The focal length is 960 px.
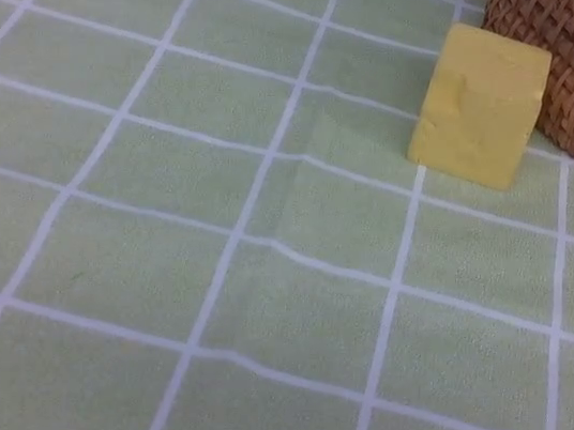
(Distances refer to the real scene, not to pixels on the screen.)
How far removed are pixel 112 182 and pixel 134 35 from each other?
0.07 metres

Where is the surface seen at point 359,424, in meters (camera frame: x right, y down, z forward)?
(0.018, 0.052, 0.239)

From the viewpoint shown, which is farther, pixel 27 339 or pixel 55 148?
pixel 55 148

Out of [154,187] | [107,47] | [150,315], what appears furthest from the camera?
[107,47]

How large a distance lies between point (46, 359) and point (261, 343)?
5.2 cm

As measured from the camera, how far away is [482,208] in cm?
29.9

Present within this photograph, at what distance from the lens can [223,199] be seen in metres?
0.28

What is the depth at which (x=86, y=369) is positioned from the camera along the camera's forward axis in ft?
0.78

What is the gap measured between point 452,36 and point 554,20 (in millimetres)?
37

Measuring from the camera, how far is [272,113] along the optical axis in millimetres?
315

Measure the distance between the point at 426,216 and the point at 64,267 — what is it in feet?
0.35

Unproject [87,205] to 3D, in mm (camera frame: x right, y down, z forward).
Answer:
(-55, -3, 276)

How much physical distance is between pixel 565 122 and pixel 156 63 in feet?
0.45

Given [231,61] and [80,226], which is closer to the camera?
[80,226]

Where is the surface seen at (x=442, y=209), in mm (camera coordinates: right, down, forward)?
(48, -2, 296)

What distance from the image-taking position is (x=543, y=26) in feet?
1.03

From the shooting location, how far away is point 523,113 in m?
0.28

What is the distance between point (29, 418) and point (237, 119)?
0.12m

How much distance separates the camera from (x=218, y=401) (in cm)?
23.8

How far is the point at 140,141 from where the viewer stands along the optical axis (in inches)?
11.68

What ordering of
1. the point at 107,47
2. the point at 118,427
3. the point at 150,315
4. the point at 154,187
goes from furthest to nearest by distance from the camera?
the point at 107,47
the point at 154,187
the point at 150,315
the point at 118,427

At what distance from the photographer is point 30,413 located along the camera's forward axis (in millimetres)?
229

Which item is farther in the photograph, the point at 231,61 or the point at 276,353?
the point at 231,61
